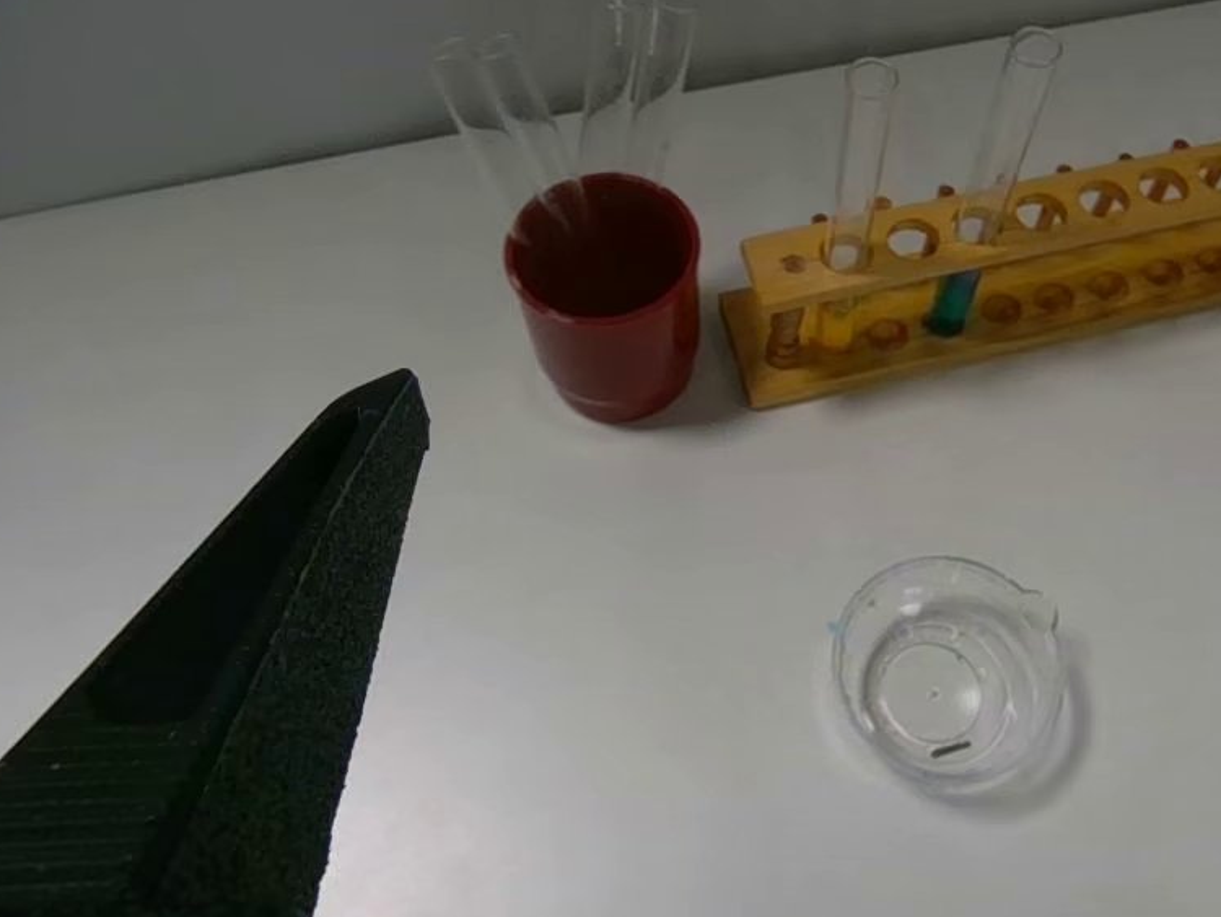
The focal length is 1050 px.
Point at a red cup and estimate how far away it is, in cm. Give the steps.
Position in the image: (601, 269)
Endpoints: (581, 192), (659, 410)
Span in pixels = √((659 − 581)² + (410 − 192)²) = 232 px
Actual span ≈ 10.4 cm
Depth = focal length × actual span / span in pixels = 1050 × 10.4 / 232 = 47.1 cm
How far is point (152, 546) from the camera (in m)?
0.47
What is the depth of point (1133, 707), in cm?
43.6
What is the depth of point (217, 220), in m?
0.56
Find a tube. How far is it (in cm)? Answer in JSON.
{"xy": [1036, 49], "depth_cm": 36.7}
